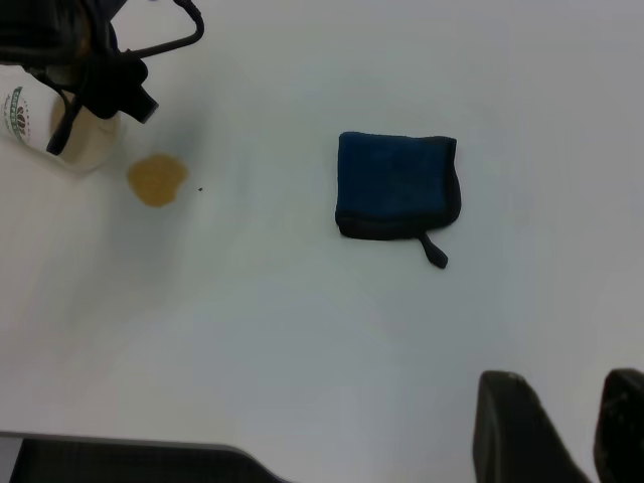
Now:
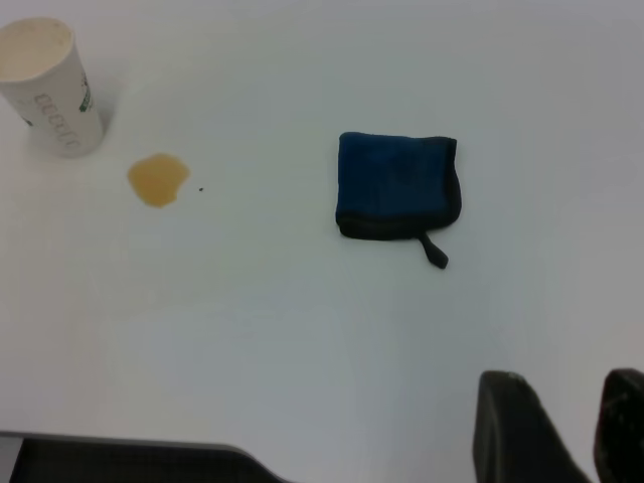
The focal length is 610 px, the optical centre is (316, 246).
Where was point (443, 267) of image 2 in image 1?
[443, 266]
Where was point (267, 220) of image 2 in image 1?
[266, 220]
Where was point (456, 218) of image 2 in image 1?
[456, 218]
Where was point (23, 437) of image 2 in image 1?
[23, 437]
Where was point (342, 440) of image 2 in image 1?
[342, 439]
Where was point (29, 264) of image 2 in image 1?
[29, 264]
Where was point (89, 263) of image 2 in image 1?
[88, 263]
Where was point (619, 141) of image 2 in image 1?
[618, 140]
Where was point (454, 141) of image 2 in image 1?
[453, 140]
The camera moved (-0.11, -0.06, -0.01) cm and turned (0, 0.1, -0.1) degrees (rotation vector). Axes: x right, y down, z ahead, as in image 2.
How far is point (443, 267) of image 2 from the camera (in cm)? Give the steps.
Same point in image 1: (443, 266)
Lens distortion: small
With the camera's turn undone = (443, 266) rotated by (0, -0.1, 0.1) degrees = (442, 266)
Disparity in x = 442 - 443 = -1 px, too small to triangulate
Estimated depth ≈ 54.0 cm
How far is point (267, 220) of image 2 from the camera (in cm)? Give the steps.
Same point in image 1: (266, 220)
Lens distortion: small
With the camera's turn undone = (266, 220) rotated by (0, -0.1, 0.1) degrees = (265, 220)
Disparity in x = 265 - 267 = -2 px, too small to triangulate
Estimated depth ≈ 57.9 cm
